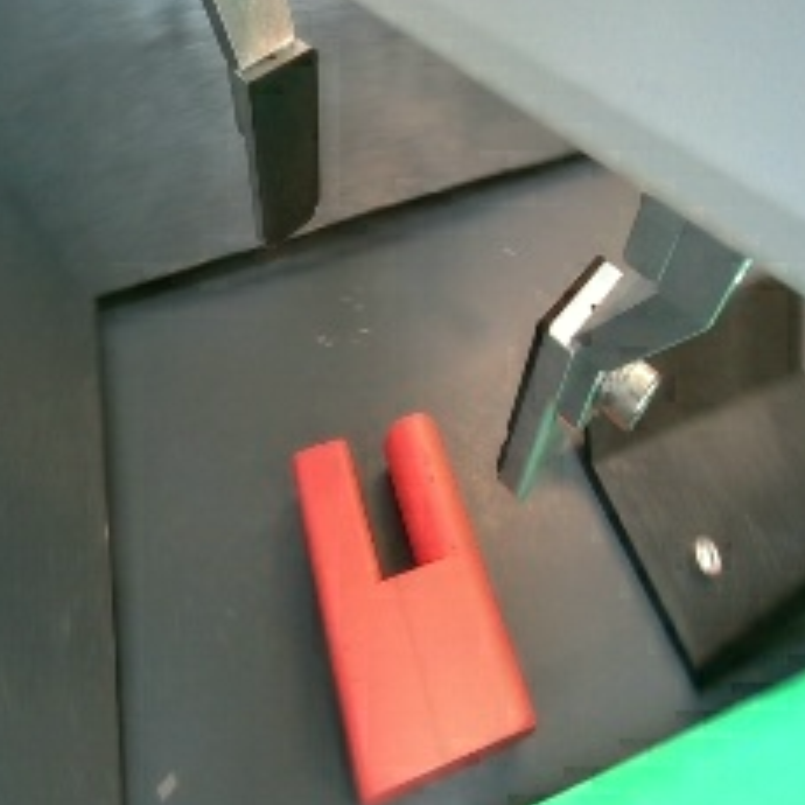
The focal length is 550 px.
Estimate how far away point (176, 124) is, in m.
0.278
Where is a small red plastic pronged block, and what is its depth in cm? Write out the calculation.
Position in the image: (428, 677)
Opposite edges: (328, 632), (488, 581)
Span in the image = √((488 − 328)² + (632 − 581)²) = 168 px
True span ≈ 6.0 cm
Distance = focal length × true span ÷ span in the image = 550 × 6.0 ÷ 168 = 19.6 cm
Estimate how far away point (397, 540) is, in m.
0.232
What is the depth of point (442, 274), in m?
0.300
